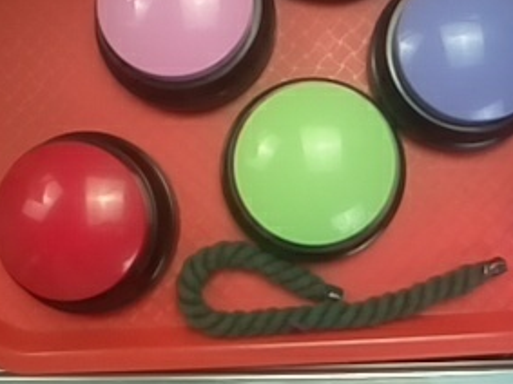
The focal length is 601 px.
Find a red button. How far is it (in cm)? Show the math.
Position in the image: (69, 216)
Edge pixels: (9, 173), (132, 271)
Size in pixels = sqrt((132 - 9)**2 + (271 - 173)**2) = 157 px
Physical size ~ 7.2 cm
Depth = focal length * physical size / size in pixels = 601 * 7.2 / 157 = 27.6 cm
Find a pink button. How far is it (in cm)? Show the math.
Position in the image: (176, 2)
Edge pixels: (97, 8), (261, 8)
Size in pixels = 261 - 97 = 164 px
Physical size ~ 7.4 cm
Depth = focal length * physical size / size in pixels = 601 * 7.4 / 164 = 27.1 cm
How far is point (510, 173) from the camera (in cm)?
29.4
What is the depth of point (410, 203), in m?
0.293
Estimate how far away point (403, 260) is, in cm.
29.1
